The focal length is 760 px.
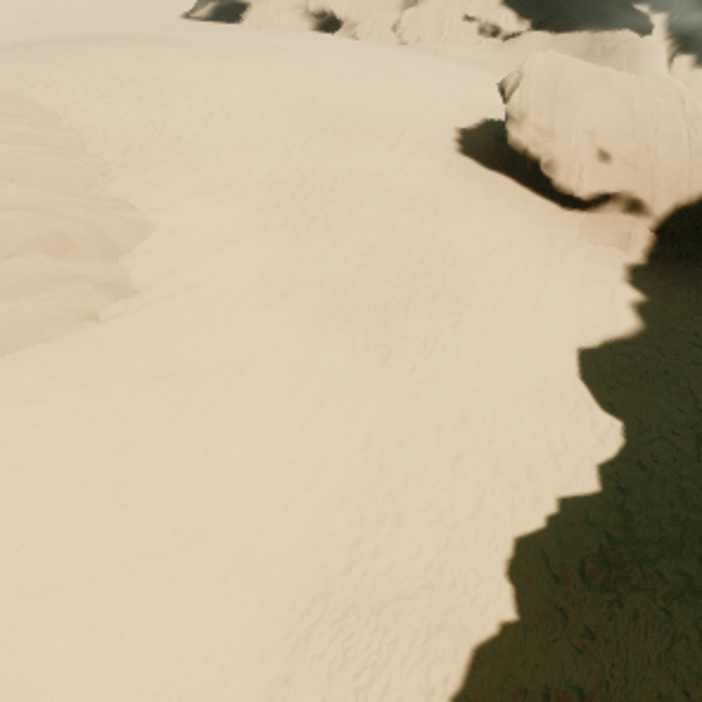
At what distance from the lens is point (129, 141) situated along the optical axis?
1051 inches

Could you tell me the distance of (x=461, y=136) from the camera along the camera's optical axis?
31264 millimetres

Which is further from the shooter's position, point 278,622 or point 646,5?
point 646,5

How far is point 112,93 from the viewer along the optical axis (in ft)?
100

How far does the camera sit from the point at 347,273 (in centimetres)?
2139

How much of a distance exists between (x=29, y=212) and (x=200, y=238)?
4.81 meters

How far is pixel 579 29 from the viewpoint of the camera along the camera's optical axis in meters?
52.6

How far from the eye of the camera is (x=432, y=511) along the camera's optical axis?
51.4 ft

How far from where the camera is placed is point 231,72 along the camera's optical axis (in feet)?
113

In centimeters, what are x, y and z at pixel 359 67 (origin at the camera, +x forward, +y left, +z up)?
(3918, -40, 1509)

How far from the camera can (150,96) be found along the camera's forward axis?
30441mm

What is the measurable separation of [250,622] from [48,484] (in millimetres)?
3734

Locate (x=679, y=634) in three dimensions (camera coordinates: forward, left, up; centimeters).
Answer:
(1328, -572, -484)

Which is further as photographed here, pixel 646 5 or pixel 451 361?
pixel 646 5

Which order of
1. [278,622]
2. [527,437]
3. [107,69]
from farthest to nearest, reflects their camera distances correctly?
[107,69], [527,437], [278,622]

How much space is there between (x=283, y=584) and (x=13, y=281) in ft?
24.5

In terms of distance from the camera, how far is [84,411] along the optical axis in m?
14.4

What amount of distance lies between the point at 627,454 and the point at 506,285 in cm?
662

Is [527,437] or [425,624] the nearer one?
[425,624]

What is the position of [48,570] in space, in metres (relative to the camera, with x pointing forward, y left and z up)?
(12.50, 4.03, -2.89)

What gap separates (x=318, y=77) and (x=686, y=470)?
26753mm

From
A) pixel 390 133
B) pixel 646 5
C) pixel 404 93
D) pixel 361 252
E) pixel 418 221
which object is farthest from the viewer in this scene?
pixel 646 5

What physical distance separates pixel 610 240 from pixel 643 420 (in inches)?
348
